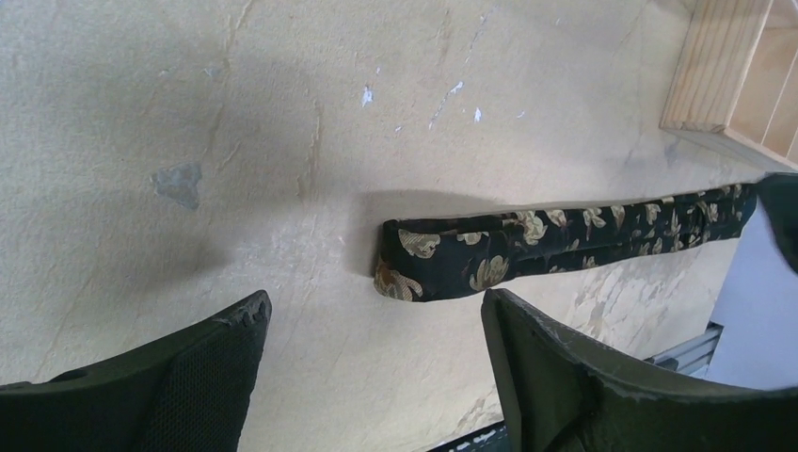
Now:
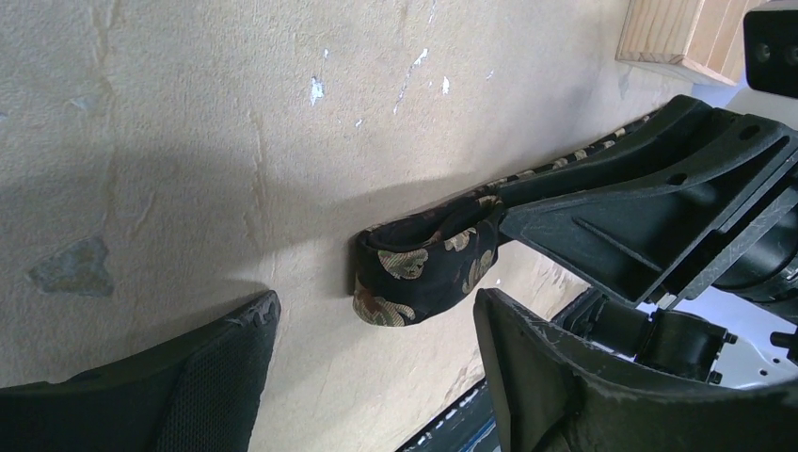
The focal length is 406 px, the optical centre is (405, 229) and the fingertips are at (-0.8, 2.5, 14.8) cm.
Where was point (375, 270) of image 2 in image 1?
[394, 246]
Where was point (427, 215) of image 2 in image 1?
[451, 220]
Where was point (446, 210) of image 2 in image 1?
[468, 220]
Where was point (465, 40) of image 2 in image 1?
[498, 81]
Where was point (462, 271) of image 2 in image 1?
[471, 265]
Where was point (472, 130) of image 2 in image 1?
[502, 159]
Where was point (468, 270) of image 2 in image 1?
[476, 267]
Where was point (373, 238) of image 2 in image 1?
[398, 223]
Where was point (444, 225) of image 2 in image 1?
[462, 226]
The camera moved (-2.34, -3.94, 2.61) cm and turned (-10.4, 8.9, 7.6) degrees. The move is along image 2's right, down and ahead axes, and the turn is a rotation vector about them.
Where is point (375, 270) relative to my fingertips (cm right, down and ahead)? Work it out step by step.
Same point in image 1: (394, 246)
Lens distortion: small
Corrected for the turn = (394, 246) rotated by (10.4, -8.9, -7.6) degrees = (327, 177)
Disparity in y = 177 − 270 = -93 px
Pixels from centre = 177 − 229 = -52 px
Depth = (focal length × move down − pixels from centre × move ahead) ÷ disparity = (406 × (-3.94) − (-52) × 2.61) ÷ (-93) = (-1599.64 − (-135.72)) ÷ (-93) = -1463.92 ÷ (-93) = 15.7 cm
Right of the camera = (x − centre x) × depth ÷ focal length = (375 − 405) × 15.7 ÷ 406 = -1.2 cm
Down from the camera = (y − centre y) × depth ÷ focal length = (270 − 229) × 15.7 ÷ 406 = 1.6 cm
From the fingertips = (right, down, depth) − fingertips = (-1.2, 1.6, 15.7) − (-0.8, 2.5, 14.8) = (-0.4, -0.9, 0.9) cm
Between the fingers? maybe
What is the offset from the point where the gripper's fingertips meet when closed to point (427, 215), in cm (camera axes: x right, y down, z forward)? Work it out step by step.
Same point in image 1: (451, 220)
Lens distortion: small
Corrected for the turn = (451, 220) rotated by (10.4, -8.9, -7.6) degrees = (381, 144)
Disparity in y = 144 − 215 = -71 px
Pixels from centre = 144 − 229 = -85 px
Depth = (focal length × move down − pixels from centre × move ahead) ÷ disparity = (406 × (-3.94) − (-85) × 2.61) ÷ (-71) = (-1599.64 − (-221.85)) ÷ (-71) = -1377.79 ÷ (-71) = 19.4 cm
Right of the camera = (x − centre x) × depth ÷ focal length = (427 − 405) × 19.4 ÷ 406 = 1.1 cm
Down from the camera = (y − centre y) × depth ÷ focal length = (215 − 229) × 19.4 ÷ 406 = -0.7 cm
From the fingertips = (right, down, depth) − fingertips = (1.1, -0.7, 19.4) − (-0.8, 2.5, 14.8) = (1.9, -3.2, 4.6) cm
Between the fingers? no
